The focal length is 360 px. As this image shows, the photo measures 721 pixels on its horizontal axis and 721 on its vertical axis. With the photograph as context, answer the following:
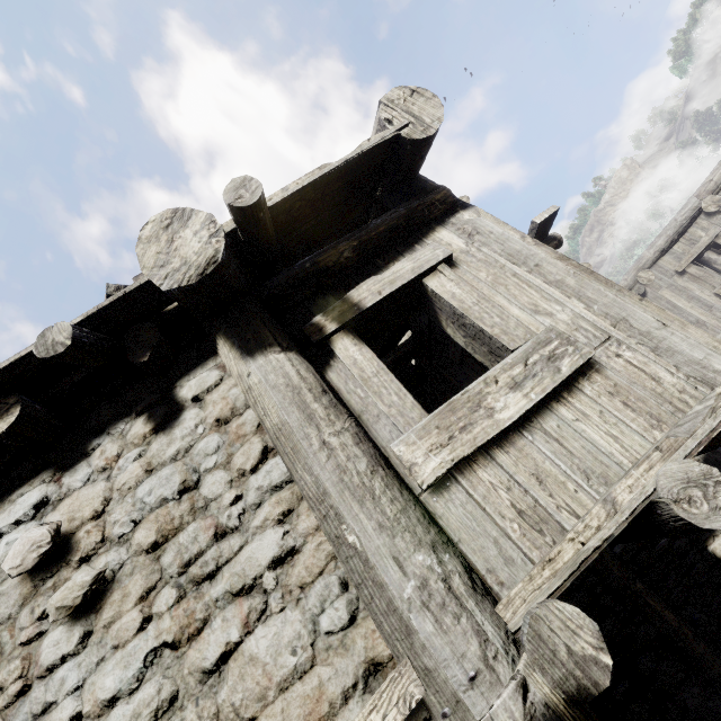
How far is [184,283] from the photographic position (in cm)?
222

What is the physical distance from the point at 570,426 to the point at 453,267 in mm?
1509

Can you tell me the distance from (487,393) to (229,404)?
1730 millimetres

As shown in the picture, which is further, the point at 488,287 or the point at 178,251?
the point at 488,287

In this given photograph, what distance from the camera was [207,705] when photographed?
64.5 inches

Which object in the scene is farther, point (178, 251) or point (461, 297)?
point (461, 297)

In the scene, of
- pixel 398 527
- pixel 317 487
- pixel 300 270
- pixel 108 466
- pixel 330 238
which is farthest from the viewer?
pixel 330 238

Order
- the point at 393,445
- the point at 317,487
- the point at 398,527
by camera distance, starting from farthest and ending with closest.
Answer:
the point at 393,445 > the point at 317,487 > the point at 398,527

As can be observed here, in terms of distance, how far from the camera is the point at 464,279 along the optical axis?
111 inches

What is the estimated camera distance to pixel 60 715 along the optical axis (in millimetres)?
1725

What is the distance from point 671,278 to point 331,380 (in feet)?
41.2

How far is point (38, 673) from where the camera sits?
72.7 inches

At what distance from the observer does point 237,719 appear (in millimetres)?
1592

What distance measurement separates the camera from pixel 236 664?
67.2 inches

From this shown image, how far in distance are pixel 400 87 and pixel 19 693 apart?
4.68 metres

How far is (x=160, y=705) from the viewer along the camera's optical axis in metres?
1.67

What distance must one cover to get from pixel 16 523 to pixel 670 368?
4.27 m

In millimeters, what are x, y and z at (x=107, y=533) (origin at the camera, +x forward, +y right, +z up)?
(2207, -1548, -1059)

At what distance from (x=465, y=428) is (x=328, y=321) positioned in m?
1.31

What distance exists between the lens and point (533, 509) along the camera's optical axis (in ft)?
6.36

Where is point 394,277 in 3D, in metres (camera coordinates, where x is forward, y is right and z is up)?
(2.91, 0.28, 0.67)

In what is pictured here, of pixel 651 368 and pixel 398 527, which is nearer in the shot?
pixel 398 527

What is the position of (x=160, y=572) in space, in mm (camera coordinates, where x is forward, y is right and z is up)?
(2012, -1116, -1185)
